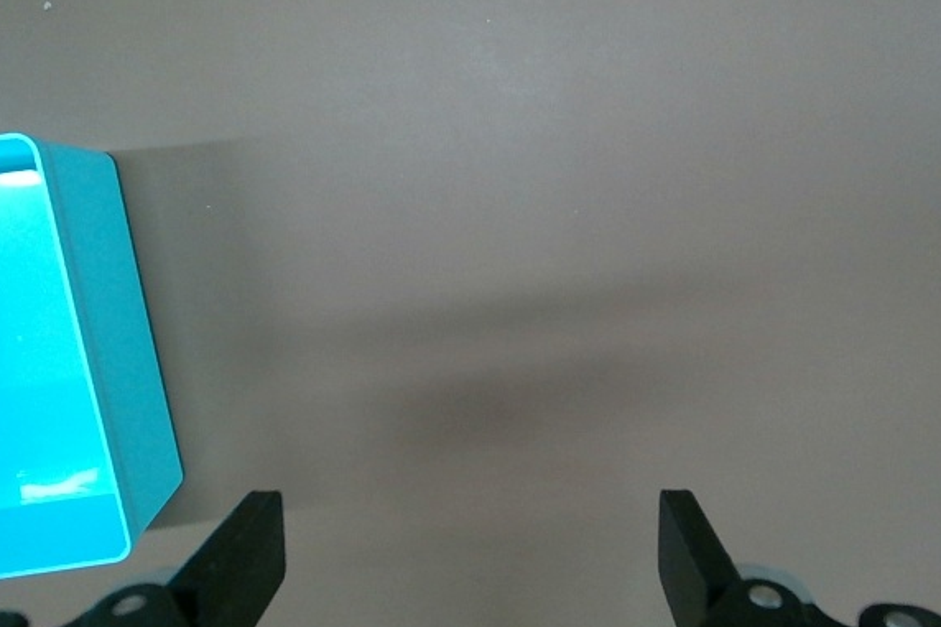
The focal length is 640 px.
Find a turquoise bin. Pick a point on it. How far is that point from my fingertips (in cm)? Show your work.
Where the fingertips would meet: at (473, 504), depth ≈ 16.4 cm
Turquoise bin: at (83, 469), depth ≈ 57.2 cm
Forward = object depth − fingertip depth = 57.2 − 16.4 = 40.8 cm
Right of the fingertips ≈ -38.0 cm
Down from the fingertips ≈ 12.4 cm
Total distance = √(forward² + right² + down²) = √(40.8² + (-38.0)² + 12.4²) = 57.1 cm
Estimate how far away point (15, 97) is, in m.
0.53
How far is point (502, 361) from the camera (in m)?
0.56
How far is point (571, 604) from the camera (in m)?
0.60
